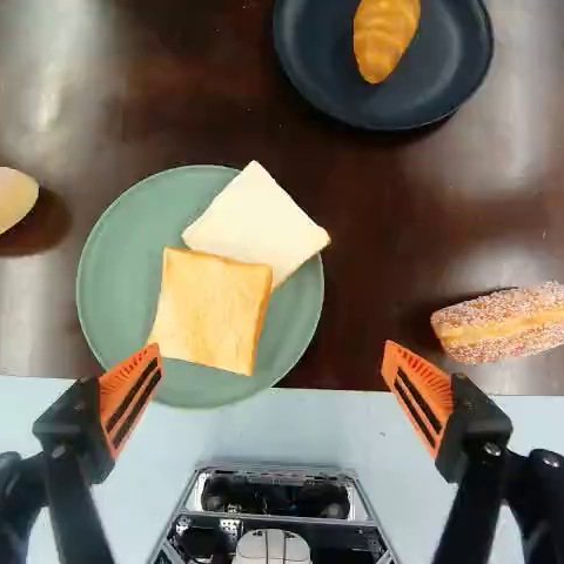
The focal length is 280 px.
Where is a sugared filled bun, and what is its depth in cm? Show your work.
Position in the image: (508, 323)
Endpoints: (500, 290), (512, 356)
Span in pixels = √((512 - 500)² + (356 - 290)²) = 67 px
Physical span ≈ 6.1 cm
Distance = focal length · physical span / span in pixels = 280 · 6.1 / 67 = 25.5 cm
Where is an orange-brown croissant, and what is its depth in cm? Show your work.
Position in the image: (384, 35)
Endpoints: (353, 42), (409, 42)
Span in pixels = 409 - 353 = 56 px
Physical span ≈ 5.8 cm
Distance = focal length · physical span / span in pixels = 280 · 5.8 / 56 = 29.0 cm
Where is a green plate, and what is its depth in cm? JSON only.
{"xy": [114, 283], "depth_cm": 29.3}
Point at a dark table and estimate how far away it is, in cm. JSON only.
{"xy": [203, 118], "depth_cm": 32.5}
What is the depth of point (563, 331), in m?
0.248
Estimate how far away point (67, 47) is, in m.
0.336
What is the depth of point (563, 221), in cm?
30.4
